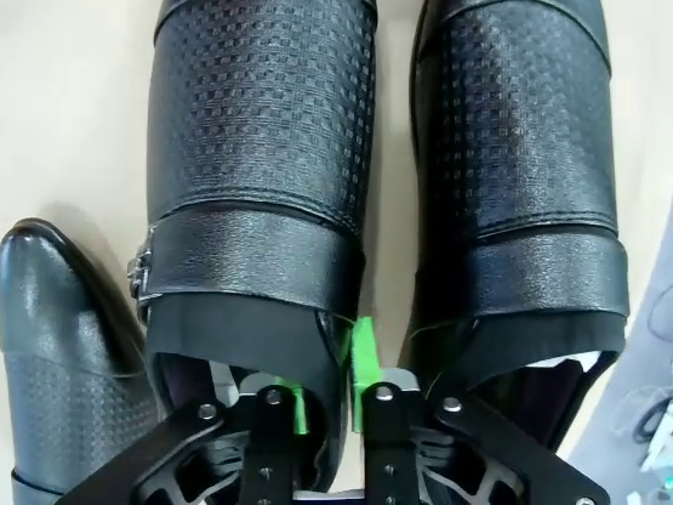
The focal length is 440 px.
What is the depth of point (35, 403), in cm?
17.9
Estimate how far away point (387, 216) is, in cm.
19.8
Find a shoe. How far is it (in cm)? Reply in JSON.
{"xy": [250, 262], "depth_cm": 10.7}
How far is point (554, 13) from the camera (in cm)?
12.8
